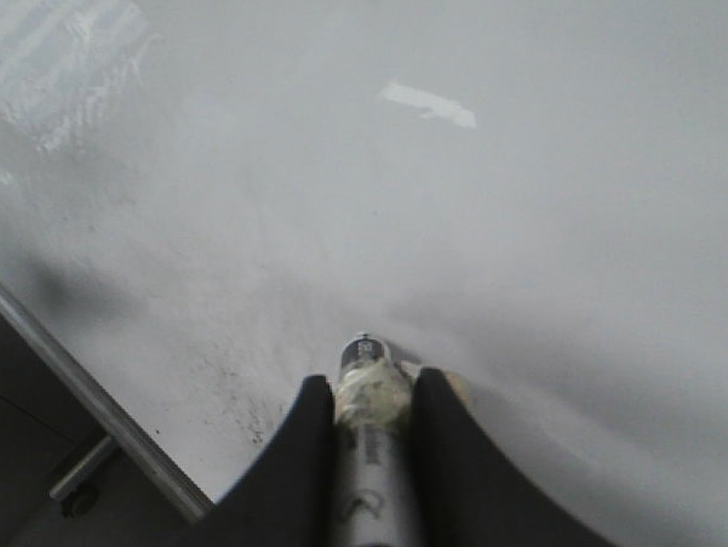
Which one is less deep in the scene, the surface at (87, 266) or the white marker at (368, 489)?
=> white marker at (368, 489)
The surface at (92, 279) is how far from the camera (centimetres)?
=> 34.6
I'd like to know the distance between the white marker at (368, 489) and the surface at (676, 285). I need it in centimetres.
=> 10.9
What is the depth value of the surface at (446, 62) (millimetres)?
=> 185
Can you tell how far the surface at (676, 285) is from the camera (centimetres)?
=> 15.6
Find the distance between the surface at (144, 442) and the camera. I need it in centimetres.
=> 33.2
